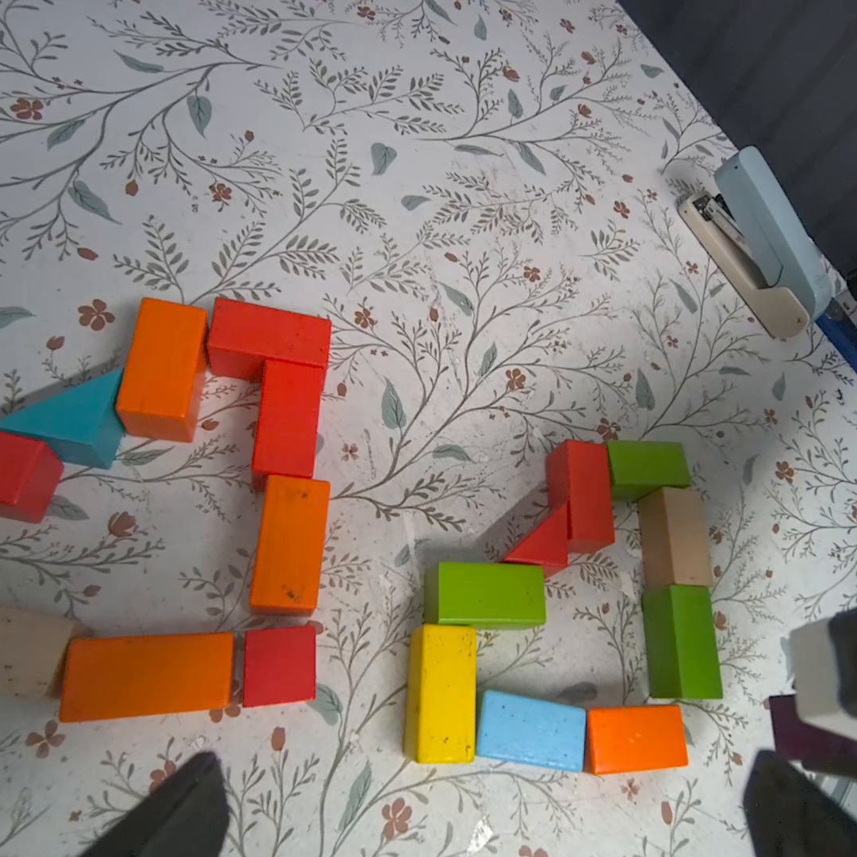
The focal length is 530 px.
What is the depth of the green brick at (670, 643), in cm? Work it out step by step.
Actual size ≈ 4.1 cm
Edge pixels: (645, 646), (715, 640)
Apparent size = sqrt((715 - 645)^2 + (646 - 640)^2) = 70 px
Distance = focal length * actual size / apparent size = 530 * 4.1 / 70 = 31.0 cm
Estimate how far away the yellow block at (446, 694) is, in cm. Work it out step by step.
Actual size ≈ 3.2 cm
Edge pixels: (408, 693), (475, 695)
Apparent size = sqrt((475 - 408)^2 + (695 - 693)^2) = 67 px
Distance = focal length * actual size / apparent size = 530 * 3.2 / 67 = 25.3 cm
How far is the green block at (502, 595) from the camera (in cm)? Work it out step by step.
Actual size ≈ 6.4 cm
Edge pixels: (426, 594), (545, 597)
Apparent size = sqrt((545 - 426)^2 + (597 - 594)^2) = 119 px
Distance = focal length * actual size / apparent size = 530 * 6.4 / 119 = 28.5 cm
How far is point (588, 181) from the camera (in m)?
0.461
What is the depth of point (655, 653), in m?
0.324
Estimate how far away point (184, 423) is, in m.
0.260
